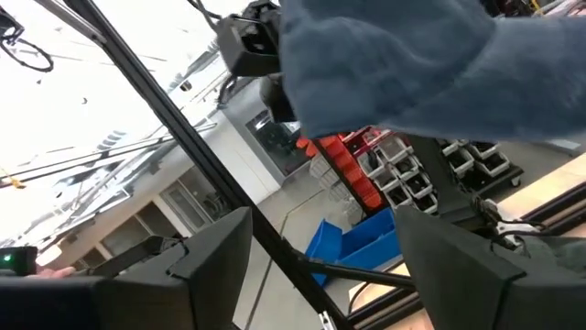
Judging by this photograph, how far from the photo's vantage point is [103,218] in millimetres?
5127

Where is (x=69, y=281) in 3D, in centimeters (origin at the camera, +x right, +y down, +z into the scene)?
(-2.7, 1.4, 3.5)

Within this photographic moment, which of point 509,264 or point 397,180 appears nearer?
point 509,264

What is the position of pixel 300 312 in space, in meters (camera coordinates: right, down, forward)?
(0.054, 1.201, 2.433)

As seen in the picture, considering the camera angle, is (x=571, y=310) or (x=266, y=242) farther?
(x=266, y=242)

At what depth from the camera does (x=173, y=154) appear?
5.27 meters

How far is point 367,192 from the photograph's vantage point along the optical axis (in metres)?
2.72

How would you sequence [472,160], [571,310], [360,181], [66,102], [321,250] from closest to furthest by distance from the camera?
[571,310], [472,160], [321,250], [360,181], [66,102]

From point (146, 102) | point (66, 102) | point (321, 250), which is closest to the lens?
point (146, 102)

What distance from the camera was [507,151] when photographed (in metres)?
2.49

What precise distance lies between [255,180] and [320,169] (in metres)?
2.89

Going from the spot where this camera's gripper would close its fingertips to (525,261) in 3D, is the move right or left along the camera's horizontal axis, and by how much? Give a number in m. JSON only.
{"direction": "right", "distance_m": 0.040}

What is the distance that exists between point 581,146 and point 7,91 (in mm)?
4540

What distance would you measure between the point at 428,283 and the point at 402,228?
0.02 m

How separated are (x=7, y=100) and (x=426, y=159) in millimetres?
3587

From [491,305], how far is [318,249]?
93.95 inches

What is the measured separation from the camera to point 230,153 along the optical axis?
5.45 meters

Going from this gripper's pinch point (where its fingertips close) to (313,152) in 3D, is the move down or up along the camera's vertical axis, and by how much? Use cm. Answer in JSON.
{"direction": "up", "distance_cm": 15.4}

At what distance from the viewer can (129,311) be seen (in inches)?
1.60

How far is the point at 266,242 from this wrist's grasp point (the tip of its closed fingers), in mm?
529

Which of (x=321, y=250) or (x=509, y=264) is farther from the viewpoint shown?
(x=321, y=250)

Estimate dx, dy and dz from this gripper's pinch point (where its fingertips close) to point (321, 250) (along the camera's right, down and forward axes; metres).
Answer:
(0.211, 0.653, 2.257)

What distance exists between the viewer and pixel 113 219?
16.920ft

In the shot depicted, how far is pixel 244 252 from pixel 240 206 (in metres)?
0.52

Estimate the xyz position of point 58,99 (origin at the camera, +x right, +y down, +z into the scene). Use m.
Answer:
(-2.525, -0.720, 3.123)

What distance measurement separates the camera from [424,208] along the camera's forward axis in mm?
2246

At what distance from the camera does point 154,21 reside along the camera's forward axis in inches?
126.32
